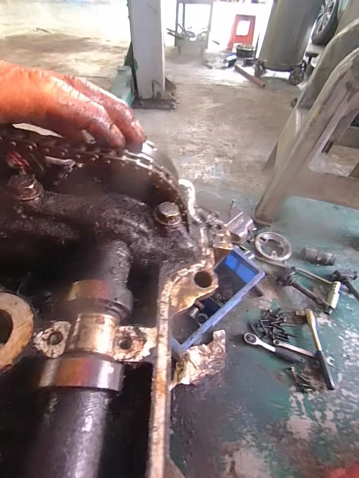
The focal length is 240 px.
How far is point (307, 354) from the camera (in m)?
0.604
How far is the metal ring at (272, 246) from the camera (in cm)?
81.6
